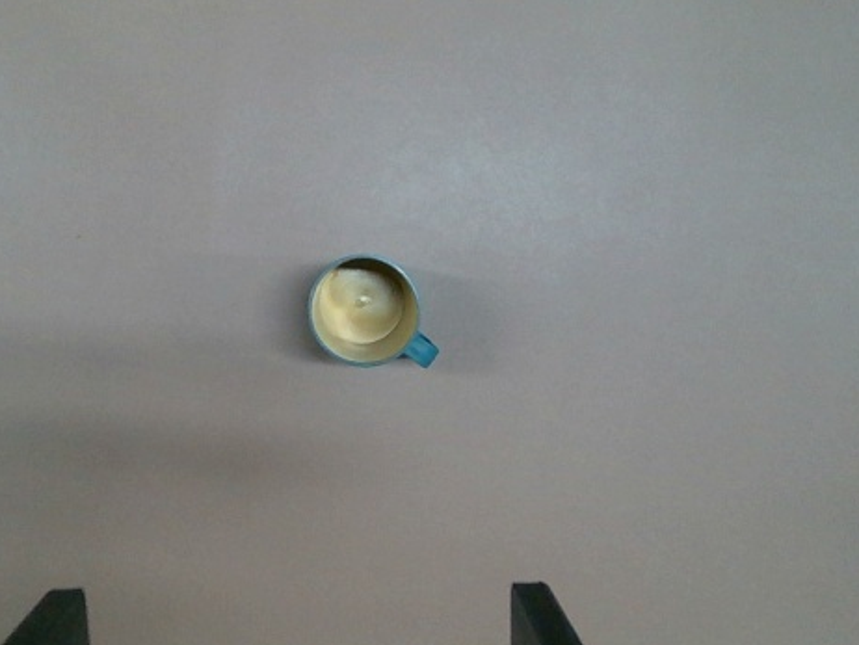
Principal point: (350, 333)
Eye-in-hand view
Estimate where the cup is relative to the camera in 3D, returning x, y, z in centimetres with axes x right, y down, z forward. (1.3, -2.7, 61.9)
